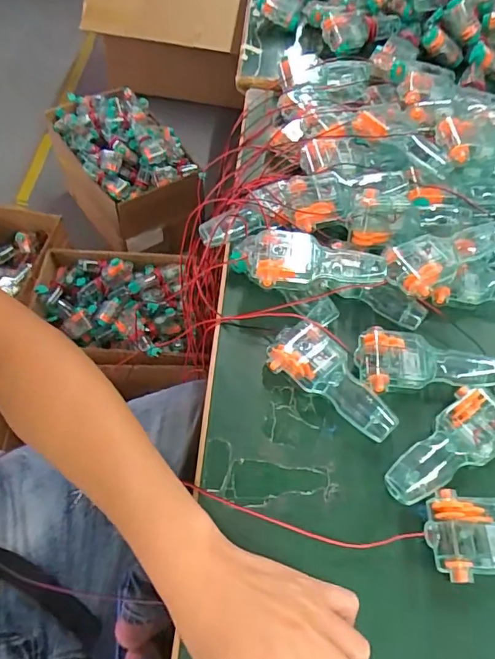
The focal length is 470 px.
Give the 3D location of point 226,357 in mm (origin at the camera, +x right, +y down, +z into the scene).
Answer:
(-20, 26, 446)

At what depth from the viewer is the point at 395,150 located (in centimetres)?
49.5

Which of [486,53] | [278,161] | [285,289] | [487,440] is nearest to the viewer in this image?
[487,440]

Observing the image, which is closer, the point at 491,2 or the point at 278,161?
the point at 278,161

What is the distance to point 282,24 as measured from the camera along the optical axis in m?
0.75

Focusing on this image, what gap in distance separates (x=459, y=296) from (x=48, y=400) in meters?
0.38

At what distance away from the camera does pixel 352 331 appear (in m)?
0.47

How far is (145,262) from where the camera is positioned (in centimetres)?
109.1

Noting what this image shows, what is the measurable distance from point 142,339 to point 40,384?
65.1 centimetres

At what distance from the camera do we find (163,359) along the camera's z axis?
0.93m

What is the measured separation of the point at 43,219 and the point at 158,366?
512mm

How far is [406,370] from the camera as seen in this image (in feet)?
1.34

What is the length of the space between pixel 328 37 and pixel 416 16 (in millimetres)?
141

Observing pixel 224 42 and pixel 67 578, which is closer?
pixel 67 578

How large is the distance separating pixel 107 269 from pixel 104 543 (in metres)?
0.69

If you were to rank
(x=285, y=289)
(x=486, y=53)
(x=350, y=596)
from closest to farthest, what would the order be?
(x=350, y=596), (x=285, y=289), (x=486, y=53)

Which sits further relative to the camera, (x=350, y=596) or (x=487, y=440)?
(x=487, y=440)

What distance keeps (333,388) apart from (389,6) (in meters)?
0.63

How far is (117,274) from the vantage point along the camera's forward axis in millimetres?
1060

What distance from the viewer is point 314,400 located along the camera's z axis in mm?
414

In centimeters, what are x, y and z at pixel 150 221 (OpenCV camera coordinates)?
(-26.8, -29.8, 129.6)

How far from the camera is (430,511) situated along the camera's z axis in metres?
0.35

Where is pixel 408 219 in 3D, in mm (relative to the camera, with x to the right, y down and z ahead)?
(158, -108, 463)
